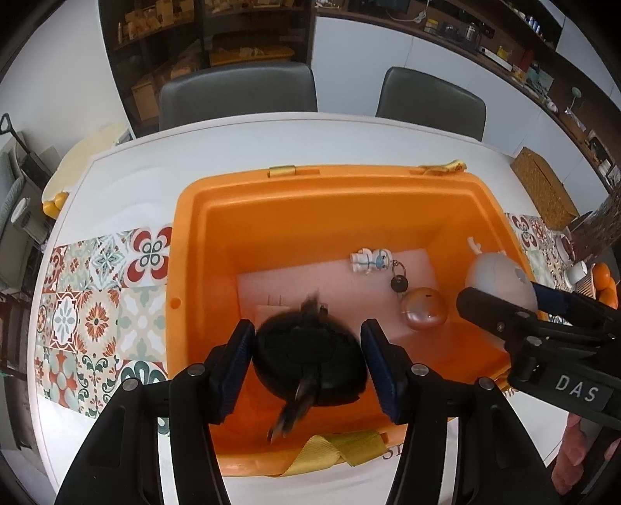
> Please report how much more distance separates the camera from the spot at pixel x=425, y=314 than from the spot at pixel x=420, y=384.
A. 9.1 centimetres
B. 17.8 centimetres
B. 17.8 centimetres
> Check whether the spot at pixel x=501, y=358 lies at a greater depth than the spot at pixel x=222, y=452.
A. No
B. Yes
B. Yes
> What's the length of the vector from the spot at pixel x=420, y=384 to the spot at pixel x=222, y=452?
A. 100.2 centimetres
B. 46.5 centimetres
C. 10.0 centimetres
D. 21.6 centimetres
C. 10.0 centimetres
> Quick sanity check: the spot at pixel x=273, y=247 more than 43 centimetres out from the camera?
A. No
B. Yes
A. No
> What's the distance from my viewpoint to the spot at pixel x=331, y=443?
A. 15.4 centimetres
B. 8.4 centimetres
C. 28.3 centimetres
B. 8.4 centimetres
